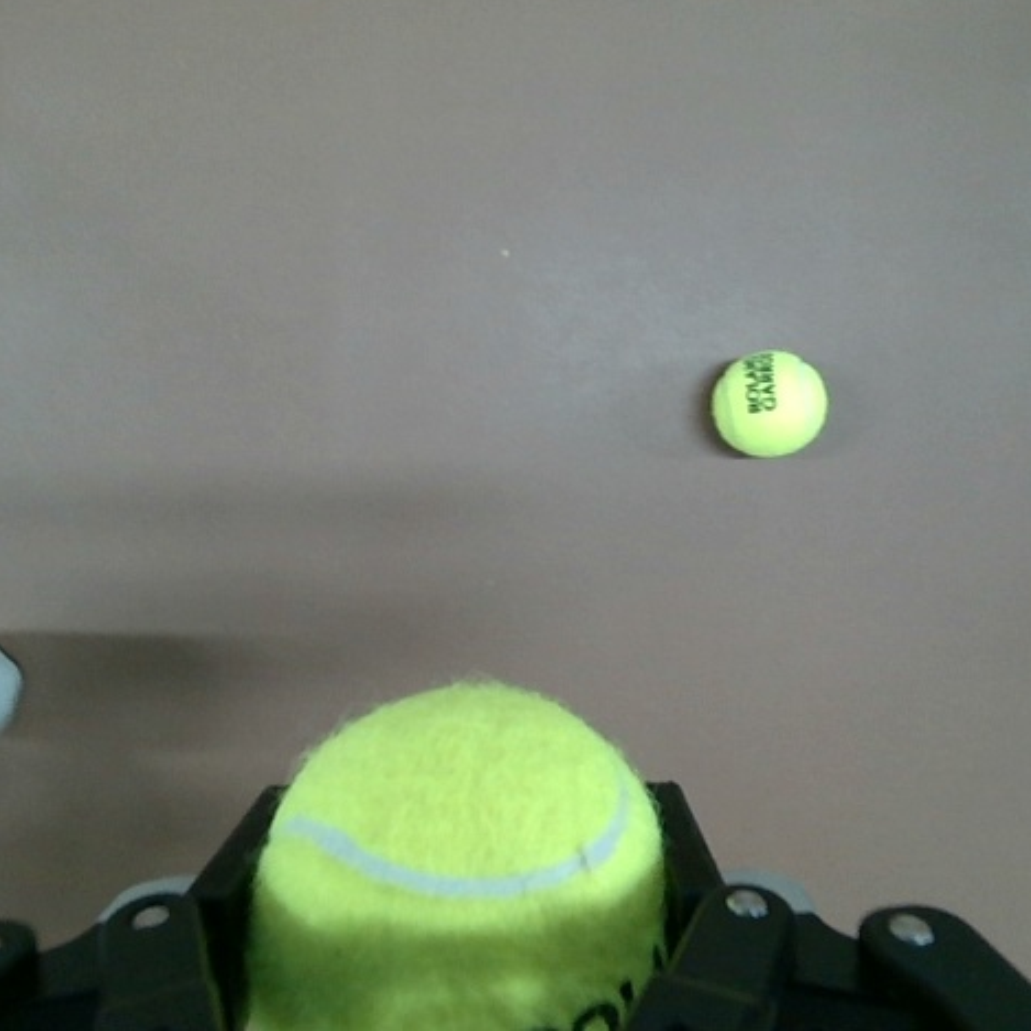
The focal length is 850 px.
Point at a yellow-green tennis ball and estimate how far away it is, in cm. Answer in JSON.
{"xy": [462, 871], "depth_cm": 10.6}
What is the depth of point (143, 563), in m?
0.572
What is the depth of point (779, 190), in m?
0.554
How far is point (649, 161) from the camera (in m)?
0.549
